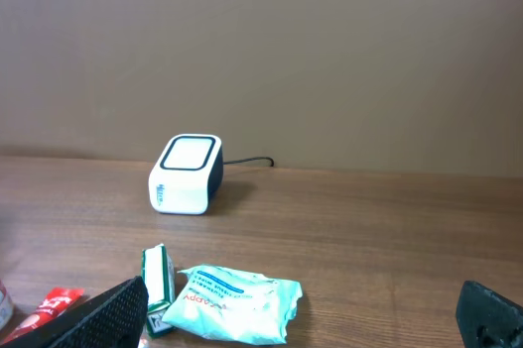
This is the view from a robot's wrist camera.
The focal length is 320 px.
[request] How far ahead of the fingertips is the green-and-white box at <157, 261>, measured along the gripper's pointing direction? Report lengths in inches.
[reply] About 7.6 in.
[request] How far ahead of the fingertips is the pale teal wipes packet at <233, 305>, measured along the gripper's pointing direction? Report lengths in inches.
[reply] About 5.6 in.
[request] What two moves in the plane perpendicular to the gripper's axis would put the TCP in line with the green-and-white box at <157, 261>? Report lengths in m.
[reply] In the gripper's own frame, pointing the fingers straight at the green-and-white box at <157, 261> calls for a shift of 0.152 m to the left and 0.146 m down.
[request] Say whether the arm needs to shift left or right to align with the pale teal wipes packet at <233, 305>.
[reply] Easy: left.
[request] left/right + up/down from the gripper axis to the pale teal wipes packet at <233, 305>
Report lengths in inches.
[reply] The gripper should go 2.5 in to the left and 6.0 in down.
